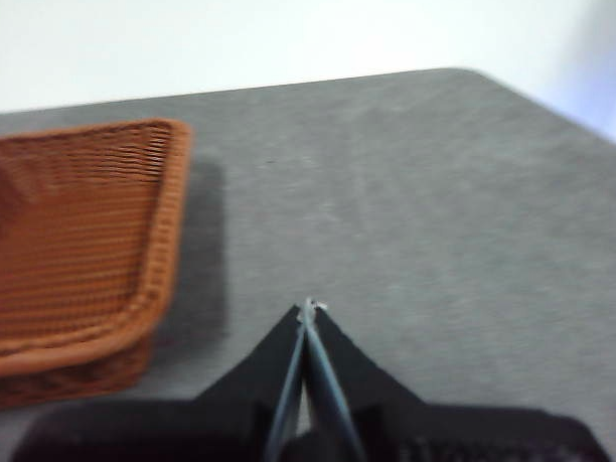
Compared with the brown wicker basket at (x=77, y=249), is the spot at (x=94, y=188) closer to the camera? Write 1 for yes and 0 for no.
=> 0
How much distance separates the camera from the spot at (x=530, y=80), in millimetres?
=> 794 millimetres
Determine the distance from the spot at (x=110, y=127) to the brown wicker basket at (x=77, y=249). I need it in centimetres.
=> 12.9 centimetres
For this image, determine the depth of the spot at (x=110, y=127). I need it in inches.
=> 16.6 inches
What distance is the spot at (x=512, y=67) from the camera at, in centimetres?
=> 77.4 centimetres
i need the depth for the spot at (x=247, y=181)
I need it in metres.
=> 0.455 metres
